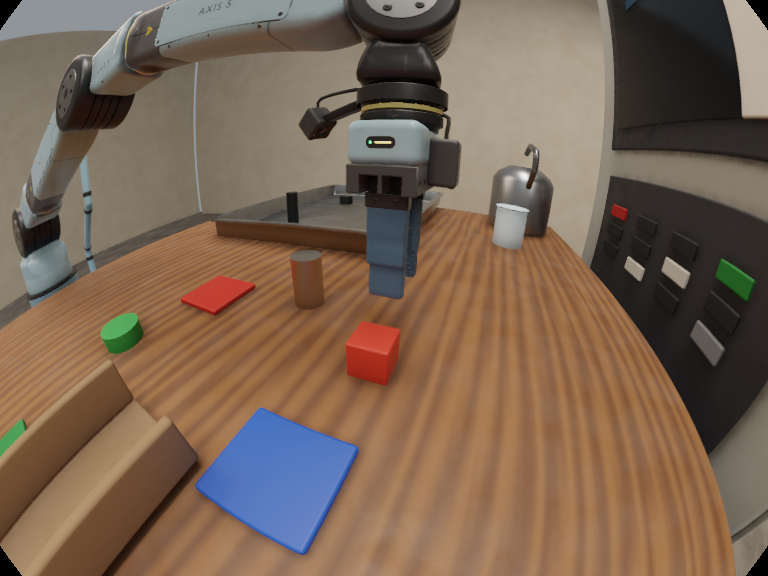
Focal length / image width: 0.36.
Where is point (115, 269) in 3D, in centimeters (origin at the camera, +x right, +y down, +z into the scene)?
(-58.0, -4.0, 40.3)

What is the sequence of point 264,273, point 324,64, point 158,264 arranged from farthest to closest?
point 324,64
point 158,264
point 264,273

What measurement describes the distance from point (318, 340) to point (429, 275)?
0.209 metres

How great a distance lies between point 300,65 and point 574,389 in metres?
4.953

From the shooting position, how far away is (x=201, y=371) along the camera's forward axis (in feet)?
0.682

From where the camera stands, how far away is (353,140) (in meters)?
0.160

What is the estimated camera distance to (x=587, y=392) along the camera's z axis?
19.6cm

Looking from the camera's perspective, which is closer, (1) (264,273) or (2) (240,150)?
(1) (264,273)

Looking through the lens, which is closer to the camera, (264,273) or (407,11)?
(407,11)

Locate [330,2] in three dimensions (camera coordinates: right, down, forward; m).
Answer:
(-0.037, -0.199, 0.118)

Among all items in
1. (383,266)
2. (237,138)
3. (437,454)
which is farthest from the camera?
(237,138)

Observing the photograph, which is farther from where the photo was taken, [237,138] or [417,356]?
[237,138]

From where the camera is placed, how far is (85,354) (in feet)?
0.613

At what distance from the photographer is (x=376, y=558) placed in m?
0.096

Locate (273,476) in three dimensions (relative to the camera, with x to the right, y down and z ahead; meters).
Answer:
(-0.065, 0.111, 0.129)

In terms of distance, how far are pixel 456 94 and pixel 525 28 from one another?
147.4 centimetres

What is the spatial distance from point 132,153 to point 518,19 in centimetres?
664.3

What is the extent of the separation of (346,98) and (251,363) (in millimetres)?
4230

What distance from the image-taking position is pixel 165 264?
426mm

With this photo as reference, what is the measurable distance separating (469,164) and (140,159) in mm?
5839

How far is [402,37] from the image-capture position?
12.8cm

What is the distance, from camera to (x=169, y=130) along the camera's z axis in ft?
12.690

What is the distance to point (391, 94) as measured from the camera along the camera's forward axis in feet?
0.494
